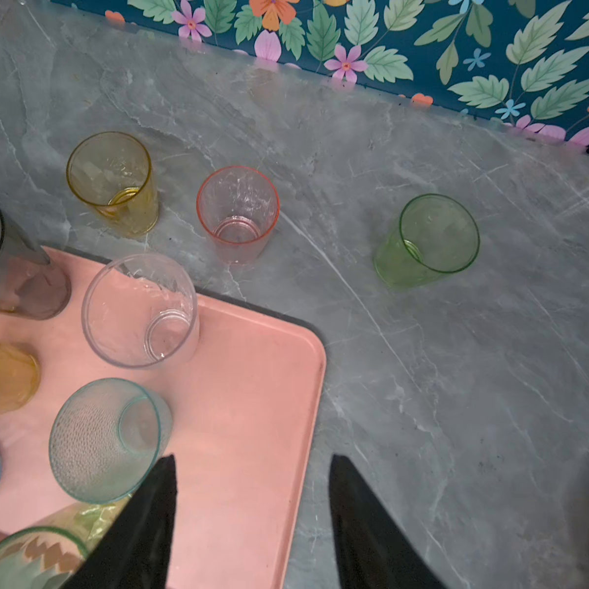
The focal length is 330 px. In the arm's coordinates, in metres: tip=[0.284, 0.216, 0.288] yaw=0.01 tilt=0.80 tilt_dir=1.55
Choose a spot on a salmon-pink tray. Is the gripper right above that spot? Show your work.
Salmon-pink tray: at (243, 395)
Going straight down, the gripper lands at: (240, 424)
Offset right in the image ≈ 0.004 m
Offset up in the image ≈ 0.027 m
Image right, in the arm's axes = (cos(yaw), sin(yaw)) = (cos(0.01), sin(0.01)) = (1.000, 0.010)
Image up, in the arm's axes = (-sin(yaw), cos(yaw)) = (-0.010, 1.000)
Move = offset right × image right + offset up × image up = 0.004 × (1.000, 0.010) + 0.027 × (-0.010, 1.000) = (0.004, 0.027) m
Goal = tip + move = (0.284, 0.216) + (0.004, 0.027) = (0.288, 0.243) m
Length of the move = √(0.004² + 0.027²) = 0.027 m
Lined up (within 0.02 m)? 0.027 ≥ 0.02, so no
